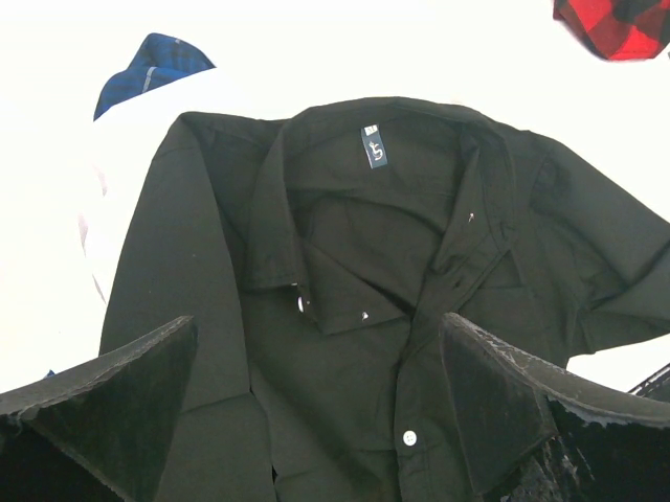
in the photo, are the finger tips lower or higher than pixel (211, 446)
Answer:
Higher.
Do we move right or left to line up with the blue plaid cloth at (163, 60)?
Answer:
Left.
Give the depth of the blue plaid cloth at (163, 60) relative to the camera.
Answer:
About 37.0cm.
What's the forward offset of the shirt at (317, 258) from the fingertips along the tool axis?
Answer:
About 13.2cm.
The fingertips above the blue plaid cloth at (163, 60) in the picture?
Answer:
No.
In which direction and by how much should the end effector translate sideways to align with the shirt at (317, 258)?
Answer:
0.9cm left.
